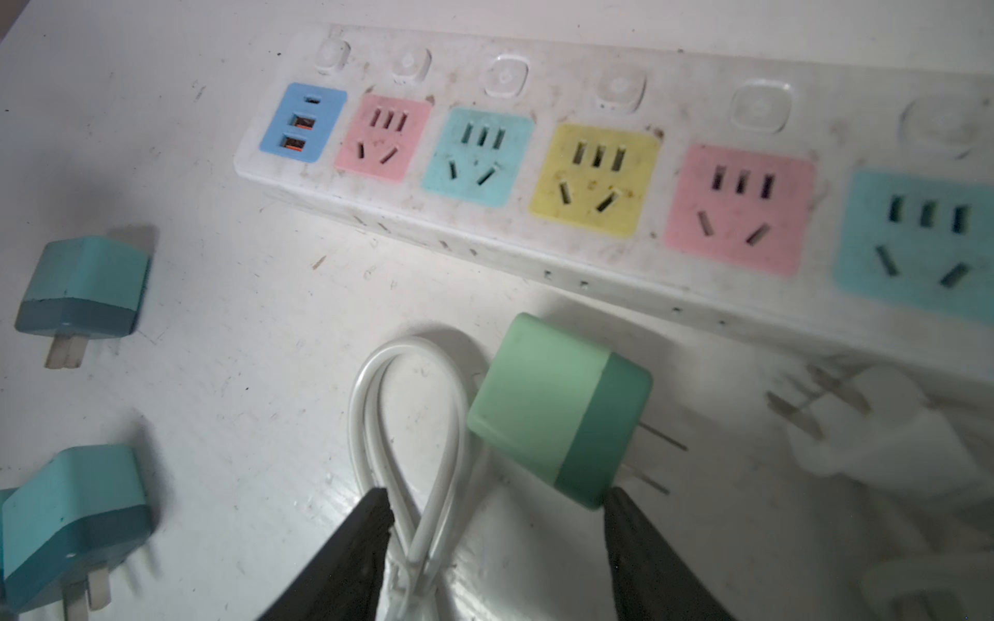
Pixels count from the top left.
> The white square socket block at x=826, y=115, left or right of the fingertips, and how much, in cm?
right by 9.8 cm
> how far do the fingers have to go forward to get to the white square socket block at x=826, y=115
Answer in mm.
51 mm
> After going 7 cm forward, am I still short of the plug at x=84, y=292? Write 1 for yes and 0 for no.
1
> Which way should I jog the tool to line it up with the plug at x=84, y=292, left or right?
left
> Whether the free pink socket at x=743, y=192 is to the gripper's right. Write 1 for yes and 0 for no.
1
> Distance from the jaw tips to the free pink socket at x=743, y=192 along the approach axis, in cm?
4.2 cm
